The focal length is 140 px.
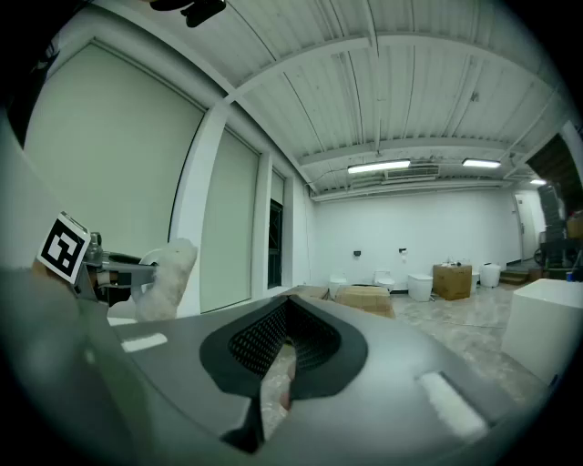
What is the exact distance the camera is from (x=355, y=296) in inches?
45.56

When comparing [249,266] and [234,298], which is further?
[249,266]

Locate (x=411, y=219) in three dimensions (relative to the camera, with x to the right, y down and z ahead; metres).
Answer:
(2.850, -0.247, 2.586)

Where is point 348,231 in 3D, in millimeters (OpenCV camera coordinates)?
(1465, 31, 3234)

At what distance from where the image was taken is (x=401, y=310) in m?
1.73

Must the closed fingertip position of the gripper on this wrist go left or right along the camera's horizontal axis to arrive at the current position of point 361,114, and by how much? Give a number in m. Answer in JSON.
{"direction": "right", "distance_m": 0.984}

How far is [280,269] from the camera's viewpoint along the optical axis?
239.9cm

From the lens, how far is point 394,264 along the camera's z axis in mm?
2634

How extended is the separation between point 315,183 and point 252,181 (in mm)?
1913

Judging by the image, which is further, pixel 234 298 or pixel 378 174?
pixel 378 174

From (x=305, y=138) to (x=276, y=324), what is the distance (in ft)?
8.15

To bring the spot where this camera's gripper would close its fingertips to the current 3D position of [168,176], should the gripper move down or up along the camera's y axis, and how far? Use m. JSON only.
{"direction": "up", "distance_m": 0.505}

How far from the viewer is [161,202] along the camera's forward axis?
846 mm

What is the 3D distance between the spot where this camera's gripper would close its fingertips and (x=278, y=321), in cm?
2.1

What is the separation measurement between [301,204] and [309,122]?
1.57 m

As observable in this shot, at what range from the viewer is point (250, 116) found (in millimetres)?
1482

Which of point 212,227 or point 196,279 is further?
point 212,227

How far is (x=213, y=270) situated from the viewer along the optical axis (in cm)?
121.7

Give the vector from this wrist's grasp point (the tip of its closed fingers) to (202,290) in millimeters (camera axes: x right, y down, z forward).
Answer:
(-781, 501, 977)

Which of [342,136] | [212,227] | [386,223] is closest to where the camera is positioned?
[212,227]

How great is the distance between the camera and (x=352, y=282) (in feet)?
9.78

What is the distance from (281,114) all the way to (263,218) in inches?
57.56

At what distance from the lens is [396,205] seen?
9.151 ft

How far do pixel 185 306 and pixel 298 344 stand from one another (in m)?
1.15

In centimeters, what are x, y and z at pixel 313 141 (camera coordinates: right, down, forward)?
(41.5, -148.0, 204.2)

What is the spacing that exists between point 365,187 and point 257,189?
7.951 feet

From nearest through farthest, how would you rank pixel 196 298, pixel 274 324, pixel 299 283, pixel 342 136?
pixel 274 324
pixel 196 298
pixel 342 136
pixel 299 283
